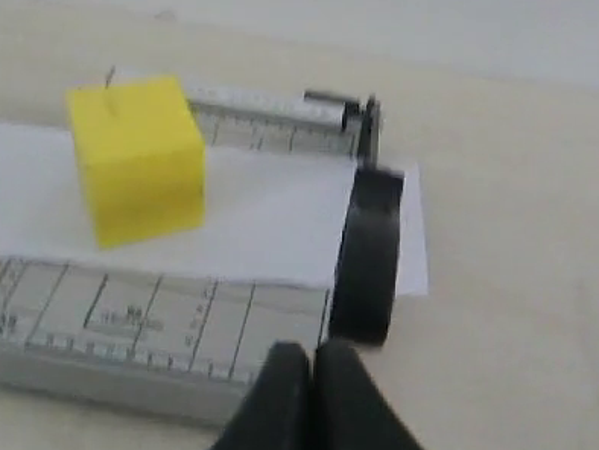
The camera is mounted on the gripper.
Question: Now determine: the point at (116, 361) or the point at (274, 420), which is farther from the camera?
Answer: the point at (116, 361)

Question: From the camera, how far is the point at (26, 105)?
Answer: approx. 56.3 centimeters

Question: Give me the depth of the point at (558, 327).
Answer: approx. 44.7 centimeters

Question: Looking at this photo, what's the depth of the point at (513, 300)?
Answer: approx. 45.9 centimeters

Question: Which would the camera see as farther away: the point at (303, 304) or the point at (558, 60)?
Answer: the point at (558, 60)

